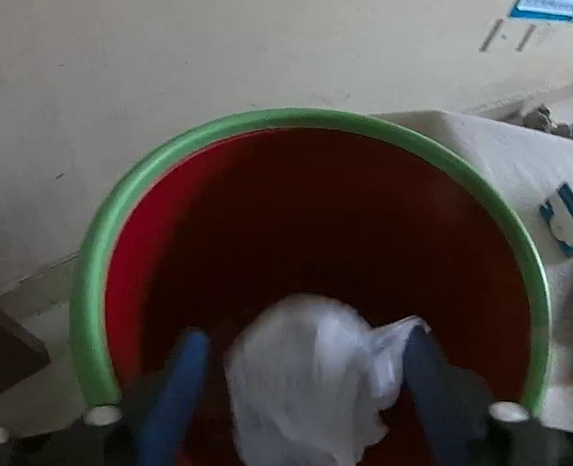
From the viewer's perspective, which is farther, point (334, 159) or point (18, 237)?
point (18, 237)

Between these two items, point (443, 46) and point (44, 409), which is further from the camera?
point (443, 46)

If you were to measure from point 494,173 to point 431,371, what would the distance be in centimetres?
24.8

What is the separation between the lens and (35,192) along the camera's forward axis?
0.426 meters

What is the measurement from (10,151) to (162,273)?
0.267m

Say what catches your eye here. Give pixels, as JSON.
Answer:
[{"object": "crumpled white plastic bag", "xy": [312, 392]}]

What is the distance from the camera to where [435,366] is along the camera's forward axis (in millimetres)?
92

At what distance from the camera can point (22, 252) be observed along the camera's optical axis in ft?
1.610

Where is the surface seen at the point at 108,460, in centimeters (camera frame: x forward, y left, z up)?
(6.3, 3.5, -4.3)

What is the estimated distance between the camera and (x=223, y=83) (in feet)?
1.531

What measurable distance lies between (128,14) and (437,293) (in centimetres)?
36.3

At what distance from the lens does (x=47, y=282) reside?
574 mm

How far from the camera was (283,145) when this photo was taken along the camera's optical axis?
0.833 ft

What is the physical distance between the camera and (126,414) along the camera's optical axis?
0.077 m

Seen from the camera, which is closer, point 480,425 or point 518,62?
point 480,425

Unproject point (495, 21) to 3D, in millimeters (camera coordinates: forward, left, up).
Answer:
(638, -406, 420)

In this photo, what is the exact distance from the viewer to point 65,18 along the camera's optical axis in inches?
11.09

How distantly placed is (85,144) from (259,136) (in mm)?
286
